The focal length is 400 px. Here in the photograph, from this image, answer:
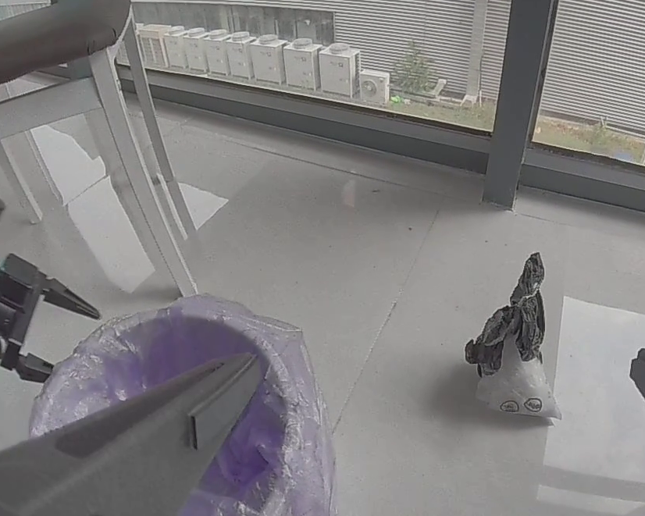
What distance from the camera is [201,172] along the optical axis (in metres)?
0.97

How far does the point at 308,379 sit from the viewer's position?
35.9 cm

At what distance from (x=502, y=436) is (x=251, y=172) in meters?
0.74

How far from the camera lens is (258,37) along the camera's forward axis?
3.227ft

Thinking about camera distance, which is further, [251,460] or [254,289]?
[254,289]

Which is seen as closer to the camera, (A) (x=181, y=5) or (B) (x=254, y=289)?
(B) (x=254, y=289)

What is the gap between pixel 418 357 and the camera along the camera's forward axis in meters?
0.58

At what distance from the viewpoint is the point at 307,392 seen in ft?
1.13

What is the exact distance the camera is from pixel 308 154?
0.96 metres

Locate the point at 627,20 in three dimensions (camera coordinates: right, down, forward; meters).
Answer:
(0.530, -0.407, 0.497)

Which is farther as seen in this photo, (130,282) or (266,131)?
(266,131)

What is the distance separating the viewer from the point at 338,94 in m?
0.97

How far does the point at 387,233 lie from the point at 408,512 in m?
0.46

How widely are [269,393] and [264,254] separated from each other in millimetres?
455

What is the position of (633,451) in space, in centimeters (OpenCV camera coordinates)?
(37.8, 28.0, 42.0)

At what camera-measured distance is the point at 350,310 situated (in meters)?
0.66

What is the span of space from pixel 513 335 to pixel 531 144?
1.723 feet

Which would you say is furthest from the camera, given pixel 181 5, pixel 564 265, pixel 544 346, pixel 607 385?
pixel 181 5

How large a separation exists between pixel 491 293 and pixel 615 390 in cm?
24.3

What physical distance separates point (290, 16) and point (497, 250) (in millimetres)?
729

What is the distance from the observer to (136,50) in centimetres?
73.4

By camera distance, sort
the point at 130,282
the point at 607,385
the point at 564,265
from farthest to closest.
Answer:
1. the point at 130,282
2. the point at 564,265
3. the point at 607,385

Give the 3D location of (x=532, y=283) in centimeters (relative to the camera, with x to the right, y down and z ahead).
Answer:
(23.9, 3.9, 43.6)
